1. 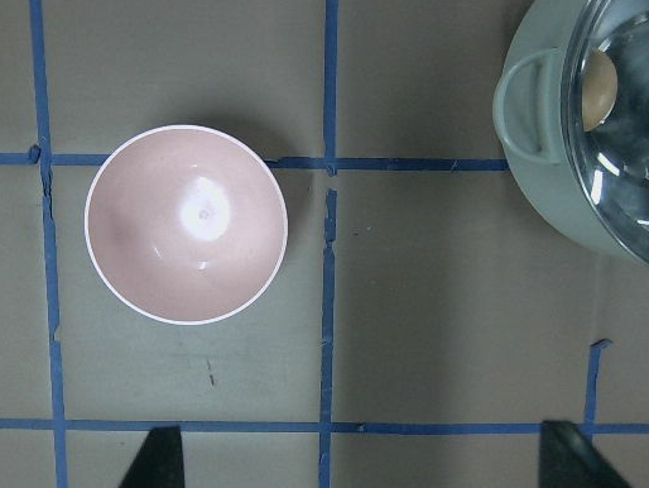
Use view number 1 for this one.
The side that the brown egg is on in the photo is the right.
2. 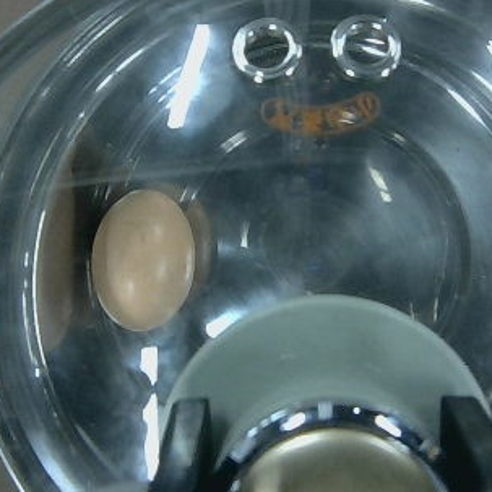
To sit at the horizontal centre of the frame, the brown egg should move right.
